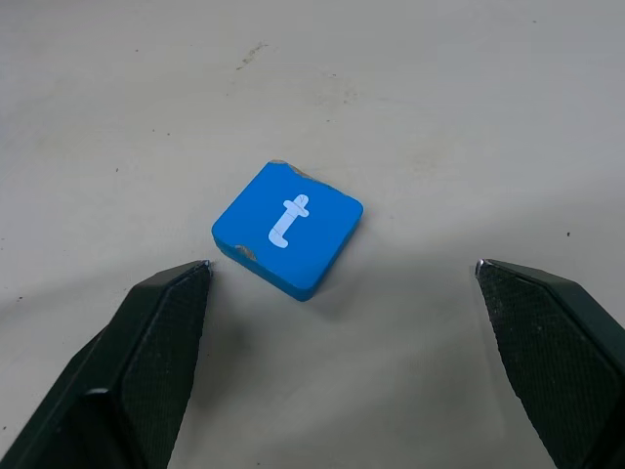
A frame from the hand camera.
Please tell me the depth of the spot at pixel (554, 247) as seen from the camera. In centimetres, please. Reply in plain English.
Close to 11.2 centimeters.
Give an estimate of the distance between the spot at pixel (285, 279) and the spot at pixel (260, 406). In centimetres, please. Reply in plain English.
~3.1 centimeters
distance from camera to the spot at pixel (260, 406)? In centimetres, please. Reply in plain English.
Looks like 9.1 centimeters.
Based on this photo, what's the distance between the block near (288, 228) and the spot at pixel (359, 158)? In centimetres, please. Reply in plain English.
I get 4.2 centimeters.
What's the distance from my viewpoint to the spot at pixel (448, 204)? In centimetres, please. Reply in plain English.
Its depth is about 11.9 centimeters.
